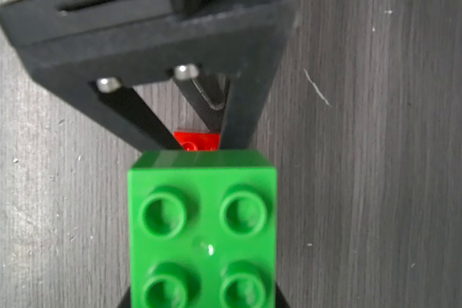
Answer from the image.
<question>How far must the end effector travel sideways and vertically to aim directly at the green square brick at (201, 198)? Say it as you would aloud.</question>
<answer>three millimetres left / forty-three millimetres up</answer>
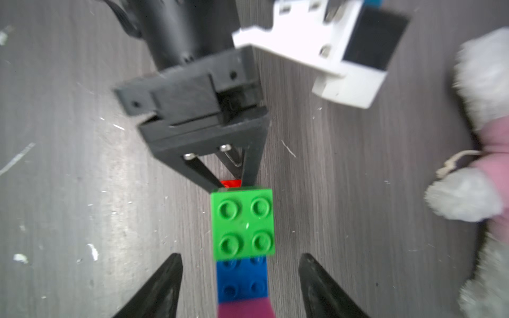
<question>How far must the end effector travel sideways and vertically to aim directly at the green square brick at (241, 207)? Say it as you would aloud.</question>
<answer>three millimetres left / twenty-eight millimetres up</answer>
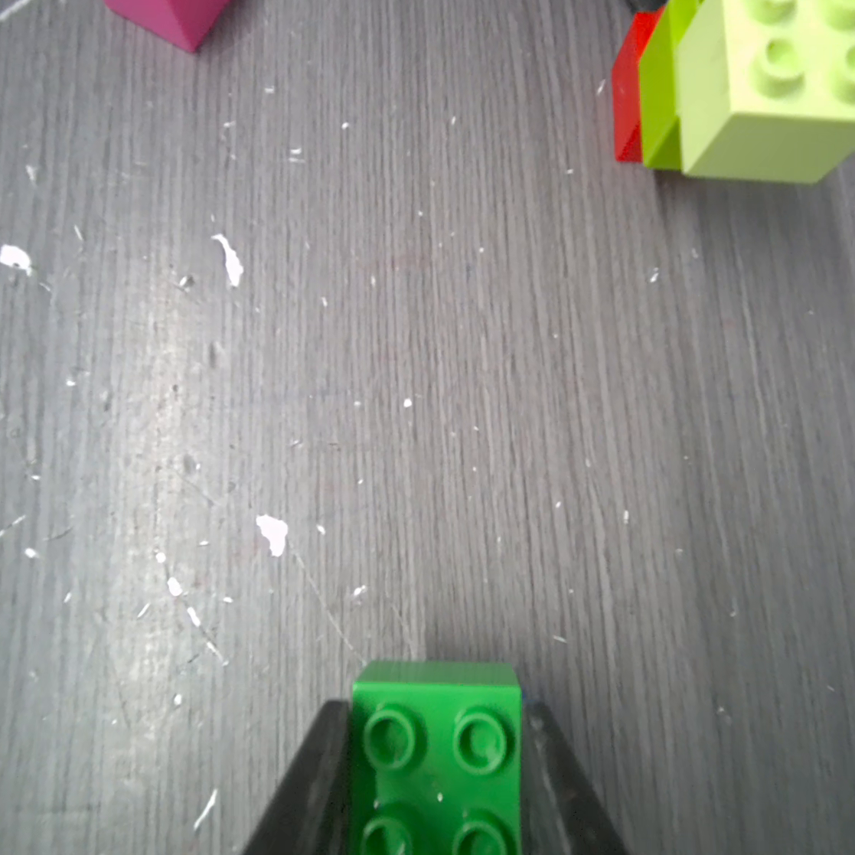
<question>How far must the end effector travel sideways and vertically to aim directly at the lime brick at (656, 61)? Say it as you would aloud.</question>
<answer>fifty-two millimetres right / one hundred nine millimetres up</answer>
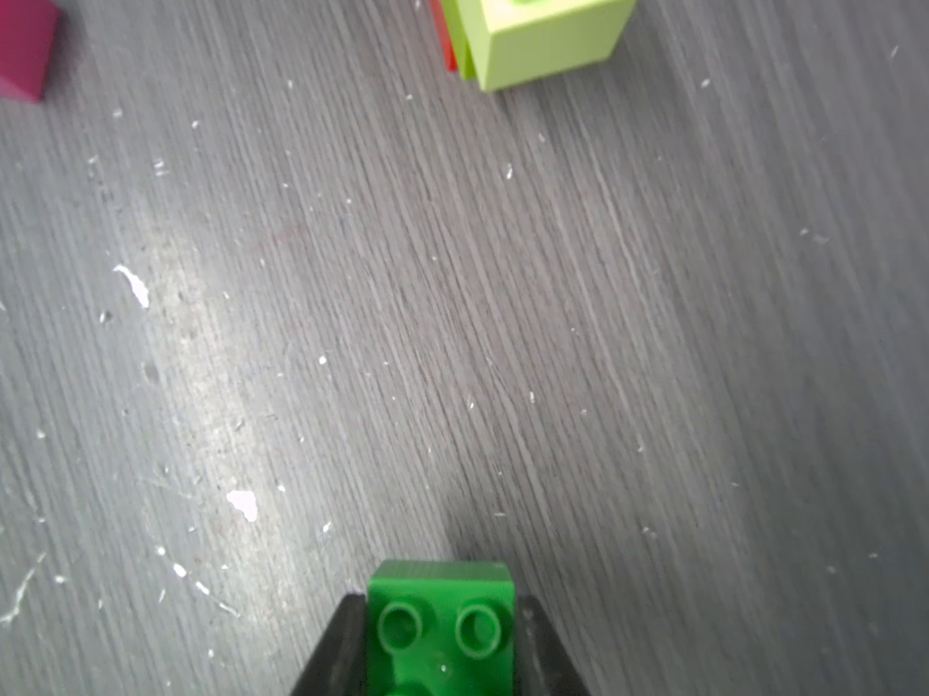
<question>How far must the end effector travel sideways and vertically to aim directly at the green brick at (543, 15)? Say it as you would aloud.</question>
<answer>seventeen millimetres right / one hundred seven millimetres up</answer>
